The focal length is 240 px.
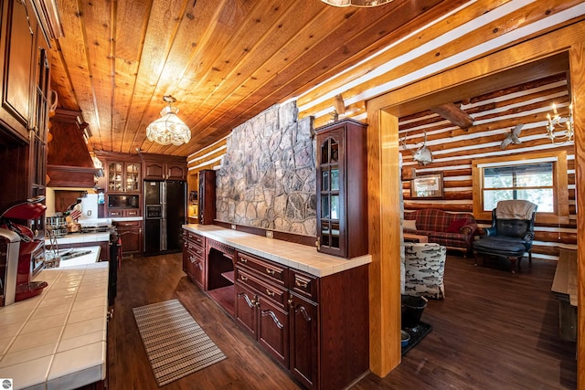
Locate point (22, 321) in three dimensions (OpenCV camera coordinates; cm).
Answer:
(-108, 51, 98)

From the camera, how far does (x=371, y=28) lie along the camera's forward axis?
1.78 metres

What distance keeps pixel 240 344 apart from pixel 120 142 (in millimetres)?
4832

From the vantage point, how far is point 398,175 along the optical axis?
2176mm

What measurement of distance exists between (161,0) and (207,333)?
293 centimetres

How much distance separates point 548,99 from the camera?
497cm

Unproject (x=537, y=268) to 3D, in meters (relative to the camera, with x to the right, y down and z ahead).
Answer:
(4.74, 1.41, 4.71)

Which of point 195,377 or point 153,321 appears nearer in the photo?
point 195,377

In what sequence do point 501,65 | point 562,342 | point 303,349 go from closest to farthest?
1. point 501,65
2. point 303,349
3. point 562,342

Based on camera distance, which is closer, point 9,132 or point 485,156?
point 9,132

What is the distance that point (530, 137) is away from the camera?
5363mm

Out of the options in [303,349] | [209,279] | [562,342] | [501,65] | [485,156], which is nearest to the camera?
[501,65]

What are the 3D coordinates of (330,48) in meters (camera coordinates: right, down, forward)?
(0.31, -1.20, 2.01)

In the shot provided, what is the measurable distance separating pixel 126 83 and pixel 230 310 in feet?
9.11

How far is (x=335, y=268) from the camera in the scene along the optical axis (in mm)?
1787

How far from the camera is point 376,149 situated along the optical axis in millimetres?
2014

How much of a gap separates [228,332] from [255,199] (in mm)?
1686

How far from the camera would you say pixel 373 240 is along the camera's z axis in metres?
2.04

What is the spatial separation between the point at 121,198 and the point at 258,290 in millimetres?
5647

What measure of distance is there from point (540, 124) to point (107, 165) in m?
9.96

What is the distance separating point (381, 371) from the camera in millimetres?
1967

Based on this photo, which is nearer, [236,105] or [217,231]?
[236,105]

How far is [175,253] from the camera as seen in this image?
639cm
